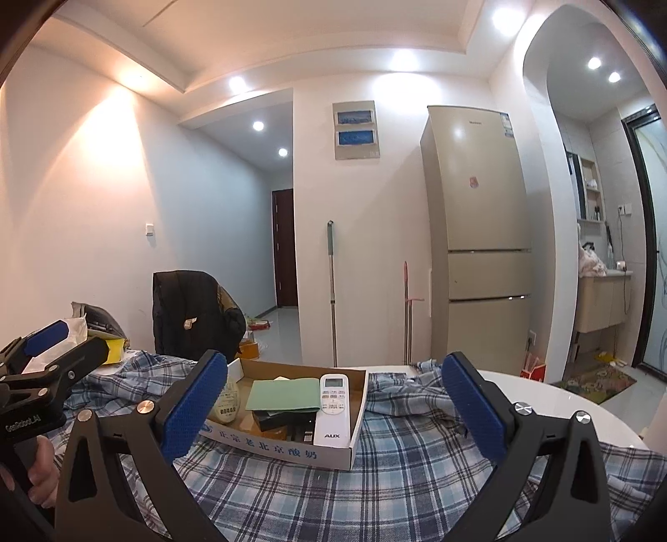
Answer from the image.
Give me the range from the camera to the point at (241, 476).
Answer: about 20.3 cm
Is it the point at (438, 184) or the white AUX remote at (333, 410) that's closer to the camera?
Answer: the white AUX remote at (333, 410)
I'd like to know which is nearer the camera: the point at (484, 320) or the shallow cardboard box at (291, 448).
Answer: the shallow cardboard box at (291, 448)
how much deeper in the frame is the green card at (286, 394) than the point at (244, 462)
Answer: about 8.9 cm
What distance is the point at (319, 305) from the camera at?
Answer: about 180.0 cm
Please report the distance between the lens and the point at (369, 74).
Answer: about 157.1 cm
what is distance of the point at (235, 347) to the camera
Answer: about 156.1 cm
